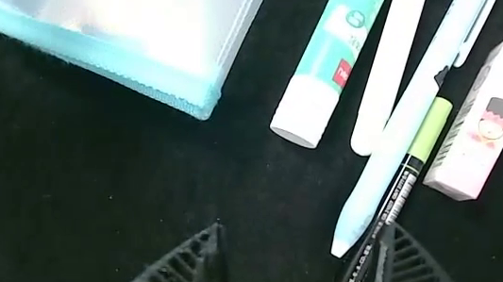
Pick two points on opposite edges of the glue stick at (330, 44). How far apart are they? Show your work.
True size ≈ 1.9 cm
Edge pixels: (312, 36), (357, 57)
Size in pixels = sqrt((357 - 312)^2 + (57 - 36)^2) = 50 px
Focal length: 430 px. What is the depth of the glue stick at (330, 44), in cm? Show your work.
Depth = focal length * true size / size in pixels = 430 * 1.9 / 50 = 16.3 cm
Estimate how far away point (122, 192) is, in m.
0.186
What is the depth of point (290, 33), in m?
0.181
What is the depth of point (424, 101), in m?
0.160
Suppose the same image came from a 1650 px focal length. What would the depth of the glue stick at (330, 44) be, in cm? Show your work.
Depth = focal length * true size / size in pixels = 1650 * 1.9 / 50 = 62.7 cm
